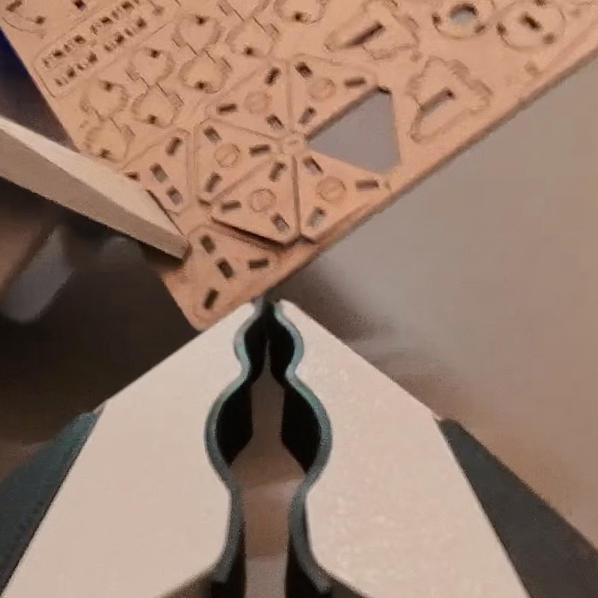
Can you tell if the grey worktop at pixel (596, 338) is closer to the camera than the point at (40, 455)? No
